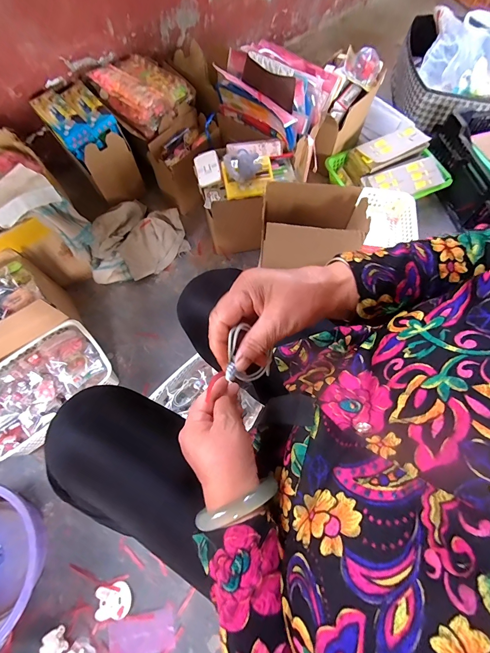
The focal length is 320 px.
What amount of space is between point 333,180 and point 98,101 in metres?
0.70

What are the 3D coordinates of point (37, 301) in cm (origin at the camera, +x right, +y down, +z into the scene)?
(-42.5, -5.1, 66.0)

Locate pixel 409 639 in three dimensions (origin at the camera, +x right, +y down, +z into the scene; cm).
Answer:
(7.4, 14.0, 14.5)

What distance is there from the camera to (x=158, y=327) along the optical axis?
0.87 m

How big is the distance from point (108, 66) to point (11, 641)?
137.6cm

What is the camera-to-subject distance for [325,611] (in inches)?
6.90

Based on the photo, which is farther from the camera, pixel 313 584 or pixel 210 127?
pixel 210 127

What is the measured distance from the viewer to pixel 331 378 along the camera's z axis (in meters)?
0.29

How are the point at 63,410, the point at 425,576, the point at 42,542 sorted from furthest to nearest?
the point at 42,542 > the point at 63,410 > the point at 425,576

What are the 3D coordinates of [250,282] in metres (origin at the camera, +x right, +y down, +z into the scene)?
(0.004, -0.036, 0.264)

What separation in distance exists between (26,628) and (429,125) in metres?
1.67

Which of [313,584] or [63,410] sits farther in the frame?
[63,410]

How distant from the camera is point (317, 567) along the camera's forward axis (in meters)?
0.19

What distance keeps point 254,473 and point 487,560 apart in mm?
169

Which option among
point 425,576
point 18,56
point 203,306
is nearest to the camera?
point 425,576

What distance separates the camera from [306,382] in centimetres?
35.4

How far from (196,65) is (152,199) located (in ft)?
1.49

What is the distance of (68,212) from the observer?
769 mm

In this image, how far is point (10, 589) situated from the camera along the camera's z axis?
658mm

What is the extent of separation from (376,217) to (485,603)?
0.79m

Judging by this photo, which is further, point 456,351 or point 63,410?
point 63,410

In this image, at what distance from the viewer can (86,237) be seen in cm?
80.8

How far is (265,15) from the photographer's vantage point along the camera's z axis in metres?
1.24
